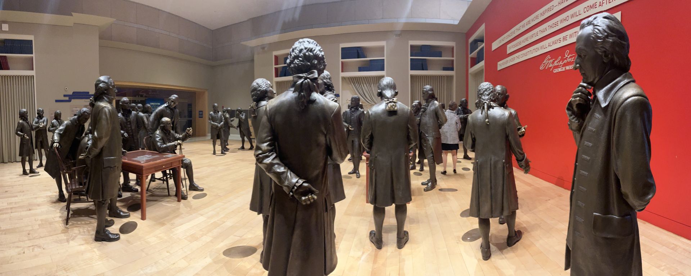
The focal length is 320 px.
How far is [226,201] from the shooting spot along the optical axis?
4656mm

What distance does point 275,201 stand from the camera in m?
1.60

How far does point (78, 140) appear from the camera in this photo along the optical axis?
12.6 feet

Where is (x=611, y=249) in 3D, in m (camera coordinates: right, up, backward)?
(1.05, -0.44, -1.25)

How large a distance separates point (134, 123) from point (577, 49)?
6.13 metres

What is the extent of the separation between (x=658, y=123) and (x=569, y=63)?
158cm

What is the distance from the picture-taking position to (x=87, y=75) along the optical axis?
9.01m

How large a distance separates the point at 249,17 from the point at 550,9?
12.2 metres

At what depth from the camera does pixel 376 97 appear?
446 inches

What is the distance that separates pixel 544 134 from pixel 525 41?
1.80 metres

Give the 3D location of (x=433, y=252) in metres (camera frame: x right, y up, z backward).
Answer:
(0.81, -1.05, -2.93)

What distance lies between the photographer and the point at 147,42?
12.0 meters

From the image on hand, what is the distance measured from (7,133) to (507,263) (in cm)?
1160

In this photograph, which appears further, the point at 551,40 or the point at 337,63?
the point at 337,63

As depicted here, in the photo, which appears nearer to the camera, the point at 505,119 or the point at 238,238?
the point at 505,119

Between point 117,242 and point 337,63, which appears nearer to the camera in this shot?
point 117,242

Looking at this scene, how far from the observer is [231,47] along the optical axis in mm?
14703

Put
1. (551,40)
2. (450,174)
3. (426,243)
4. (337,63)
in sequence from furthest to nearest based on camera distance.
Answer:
(337,63)
(450,174)
(551,40)
(426,243)

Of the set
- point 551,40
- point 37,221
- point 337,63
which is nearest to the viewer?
point 37,221

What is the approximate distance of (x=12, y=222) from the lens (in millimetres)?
3758

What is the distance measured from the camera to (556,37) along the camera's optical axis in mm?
4840

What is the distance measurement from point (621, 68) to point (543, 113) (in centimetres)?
476

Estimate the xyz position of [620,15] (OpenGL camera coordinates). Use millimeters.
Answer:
(3235, 1438, -3744)
